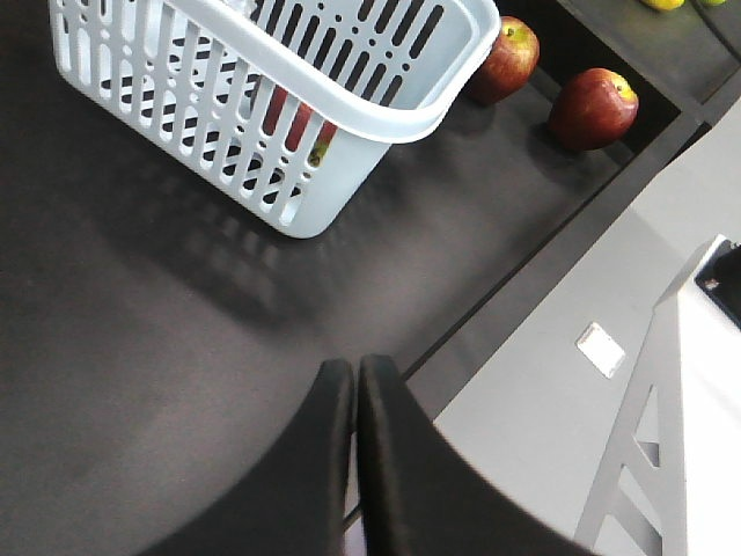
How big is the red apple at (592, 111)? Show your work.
Actual size ~ 7.4 cm
Endpoints: (566, 85), (619, 138)
Size in the image = sqrt((619 - 566)**2 + (138 - 85)**2) = 75 px
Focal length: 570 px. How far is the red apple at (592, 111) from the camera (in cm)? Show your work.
Distance from the camera = focal length * actual size / size in the image = 570 * 7.4 / 75 = 56.2 cm
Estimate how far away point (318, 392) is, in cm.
9.9
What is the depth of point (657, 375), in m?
0.424
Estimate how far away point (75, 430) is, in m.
0.288
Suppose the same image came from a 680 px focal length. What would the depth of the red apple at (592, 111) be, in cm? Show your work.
Distance from the camera = focal length * actual size / size in the image = 680 * 7.4 / 75 = 67.1 cm
